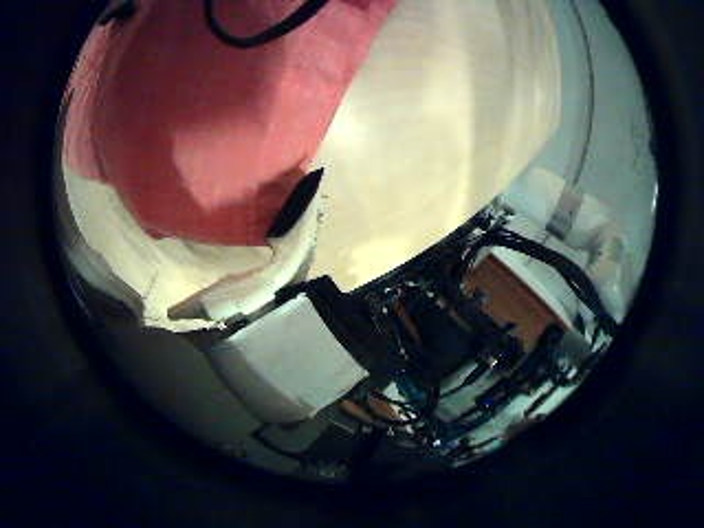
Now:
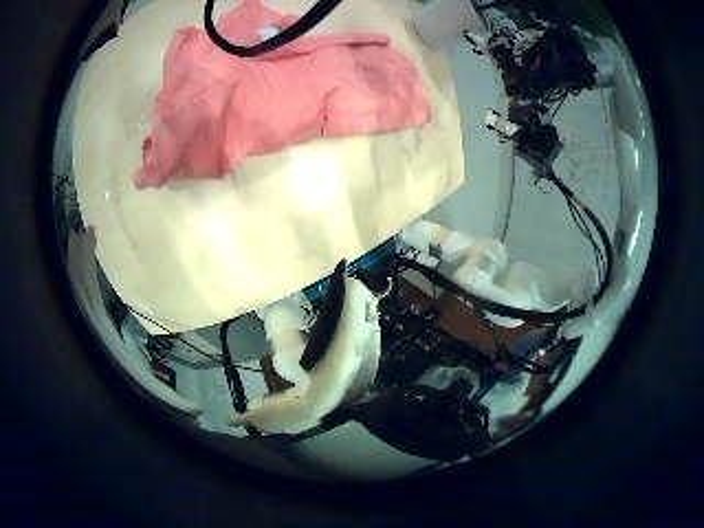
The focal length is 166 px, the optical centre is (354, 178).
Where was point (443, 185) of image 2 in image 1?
[552, 119]
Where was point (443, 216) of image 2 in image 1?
hidden
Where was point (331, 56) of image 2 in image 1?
out of view
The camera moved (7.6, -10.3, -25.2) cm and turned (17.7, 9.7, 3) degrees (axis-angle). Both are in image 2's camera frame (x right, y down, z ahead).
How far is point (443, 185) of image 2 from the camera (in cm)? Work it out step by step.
Same point in image 1: (552, 119)
Lens distortion: too large to triangulate
Depth ~ 55.6 cm
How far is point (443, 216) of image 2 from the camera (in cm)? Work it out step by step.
Same point in image 1: hidden, so can't triangulate
Depth ~ 134.1 cm
